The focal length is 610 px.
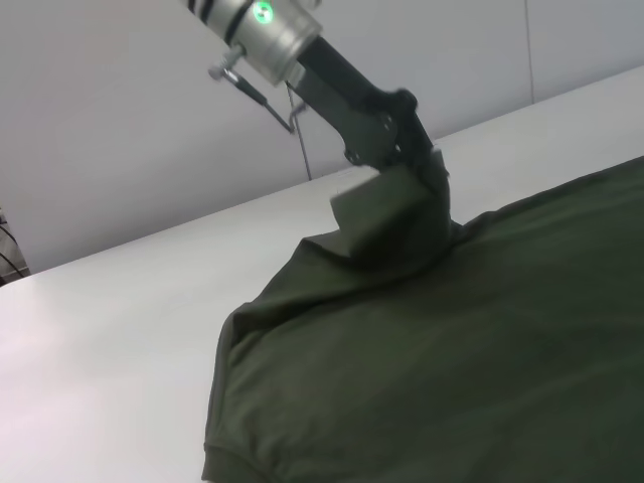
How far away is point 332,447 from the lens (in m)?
0.38

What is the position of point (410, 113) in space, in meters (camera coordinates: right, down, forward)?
(0.069, -0.109, 0.510)

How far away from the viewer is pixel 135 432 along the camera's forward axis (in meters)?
0.44

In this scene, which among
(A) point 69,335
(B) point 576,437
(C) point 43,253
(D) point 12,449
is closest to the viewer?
(B) point 576,437

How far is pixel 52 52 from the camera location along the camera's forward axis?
2.388 feet

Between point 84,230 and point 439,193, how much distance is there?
51.3 centimetres

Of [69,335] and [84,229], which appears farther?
[84,229]

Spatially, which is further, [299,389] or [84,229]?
[84,229]

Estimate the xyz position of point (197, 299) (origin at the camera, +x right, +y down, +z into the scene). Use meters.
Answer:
(-0.131, 0.056, 0.613)

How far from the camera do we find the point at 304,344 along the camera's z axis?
0.48m

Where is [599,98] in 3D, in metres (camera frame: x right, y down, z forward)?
(0.407, -0.218, 0.924)

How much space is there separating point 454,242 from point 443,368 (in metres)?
0.19

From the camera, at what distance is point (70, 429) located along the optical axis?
0.46 m

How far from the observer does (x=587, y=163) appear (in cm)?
70.3

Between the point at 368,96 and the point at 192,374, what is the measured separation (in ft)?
0.88

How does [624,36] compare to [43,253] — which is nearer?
[43,253]

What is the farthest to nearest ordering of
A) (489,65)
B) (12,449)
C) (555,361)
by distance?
1. (489,65)
2. (12,449)
3. (555,361)

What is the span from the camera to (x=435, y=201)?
53.4 cm

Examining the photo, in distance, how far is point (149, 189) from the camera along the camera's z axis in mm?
831

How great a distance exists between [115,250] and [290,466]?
516 mm

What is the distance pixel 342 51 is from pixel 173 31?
0.23 m

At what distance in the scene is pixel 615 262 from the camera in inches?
19.48

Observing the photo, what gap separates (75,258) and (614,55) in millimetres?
896
